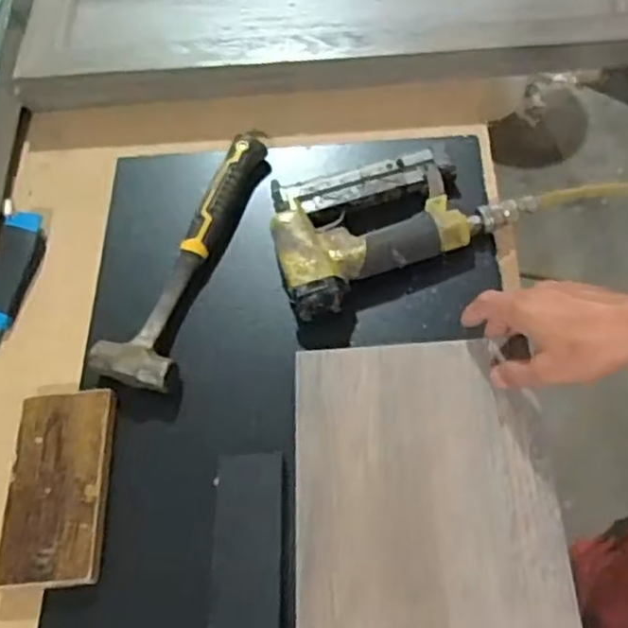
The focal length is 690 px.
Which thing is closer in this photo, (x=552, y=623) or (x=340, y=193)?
(x=552, y=623)

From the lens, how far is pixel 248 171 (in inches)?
27.03

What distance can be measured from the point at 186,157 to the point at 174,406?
0.269m

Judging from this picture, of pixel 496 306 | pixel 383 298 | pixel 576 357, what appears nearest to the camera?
pixel 576 357

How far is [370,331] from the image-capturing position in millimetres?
610

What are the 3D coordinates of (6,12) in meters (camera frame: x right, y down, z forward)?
(-0.347, -0.340, 0.802)

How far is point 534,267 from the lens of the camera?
1594mm

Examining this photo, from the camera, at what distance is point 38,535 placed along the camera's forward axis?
1.758 ft

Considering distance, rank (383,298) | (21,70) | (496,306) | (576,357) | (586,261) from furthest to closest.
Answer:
(586,261) > (21,70) > (383,298) > (496,306) > (576,357)

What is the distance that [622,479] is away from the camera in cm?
140.6

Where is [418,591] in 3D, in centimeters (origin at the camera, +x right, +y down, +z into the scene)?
(7.3, 19.2, 47.7)

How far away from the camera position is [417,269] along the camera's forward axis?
630 millimetres

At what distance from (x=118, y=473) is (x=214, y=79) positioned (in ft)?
1.348

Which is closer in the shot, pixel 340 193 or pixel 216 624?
pixel 216 624

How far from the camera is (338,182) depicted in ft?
2.153

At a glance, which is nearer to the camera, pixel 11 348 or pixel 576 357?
pixel 576 357

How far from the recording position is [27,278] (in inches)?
26.46

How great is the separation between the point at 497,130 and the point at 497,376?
1.476m

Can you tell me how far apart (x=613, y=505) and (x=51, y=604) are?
3.932 feet

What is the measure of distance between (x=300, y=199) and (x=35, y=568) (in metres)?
0.374

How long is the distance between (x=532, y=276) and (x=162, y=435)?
118.1 centimetres

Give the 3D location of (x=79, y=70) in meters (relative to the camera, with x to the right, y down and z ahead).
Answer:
(-0.238, -0.248, 0.720)

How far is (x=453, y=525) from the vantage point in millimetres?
497
